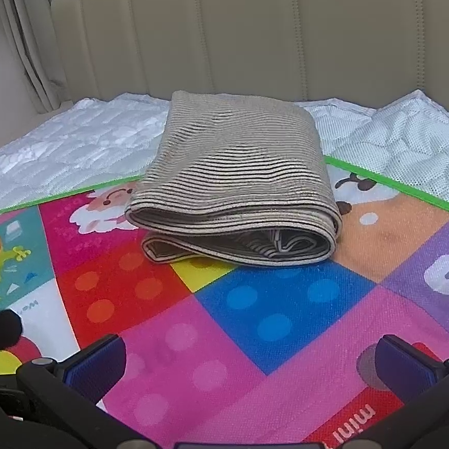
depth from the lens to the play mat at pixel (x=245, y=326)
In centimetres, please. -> around 25.5 centimetres
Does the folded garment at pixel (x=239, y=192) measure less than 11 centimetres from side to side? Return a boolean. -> false
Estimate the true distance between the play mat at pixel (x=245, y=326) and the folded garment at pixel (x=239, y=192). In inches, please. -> around 4.0 inches
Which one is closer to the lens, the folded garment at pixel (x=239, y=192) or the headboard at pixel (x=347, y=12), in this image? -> the folded garment
